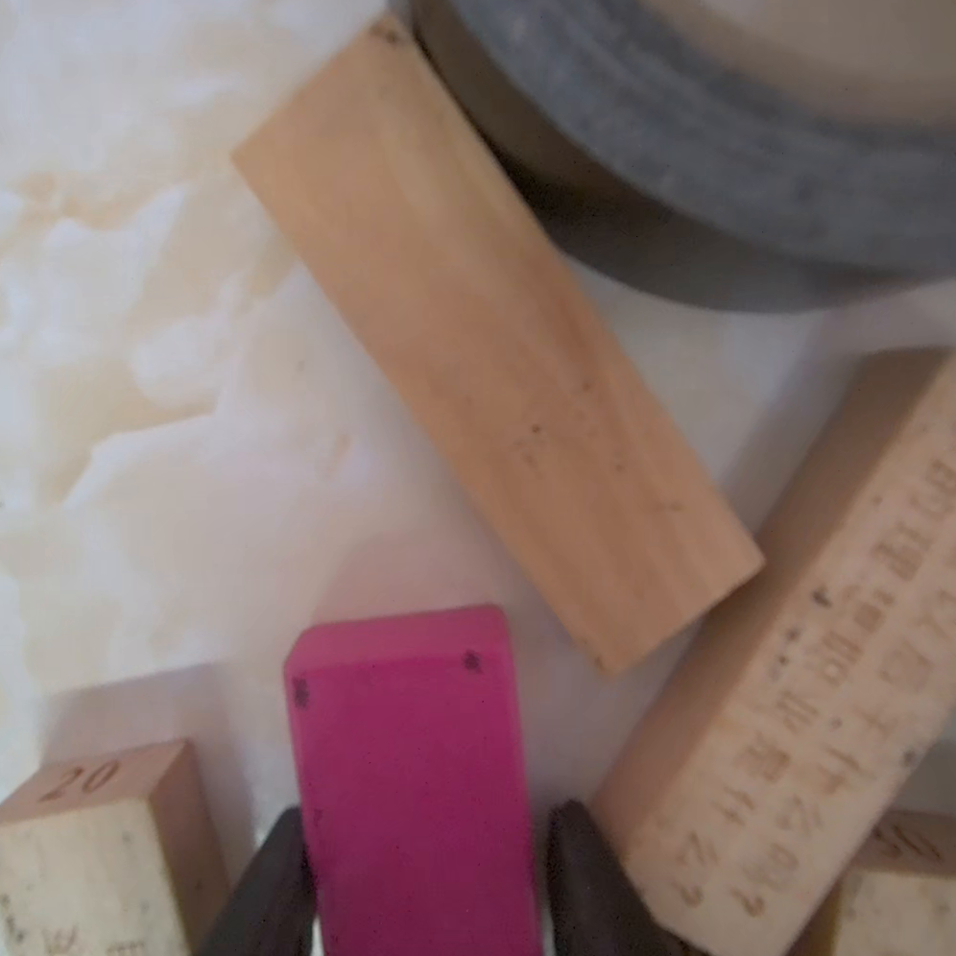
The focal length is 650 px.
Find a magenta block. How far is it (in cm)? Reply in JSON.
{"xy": [400, 688], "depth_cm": 8.0}
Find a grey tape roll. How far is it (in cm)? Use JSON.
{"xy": [823, 184], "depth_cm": 5.8}
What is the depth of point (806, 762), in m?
0.081
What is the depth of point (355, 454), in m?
0.092
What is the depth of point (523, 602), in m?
0.094
